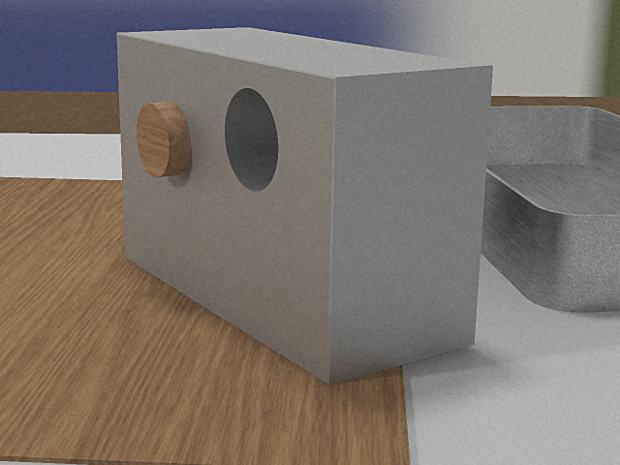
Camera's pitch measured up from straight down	74°
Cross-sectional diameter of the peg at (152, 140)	1in
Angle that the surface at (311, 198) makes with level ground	90°
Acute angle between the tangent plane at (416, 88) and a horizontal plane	90°
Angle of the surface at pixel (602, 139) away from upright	0°
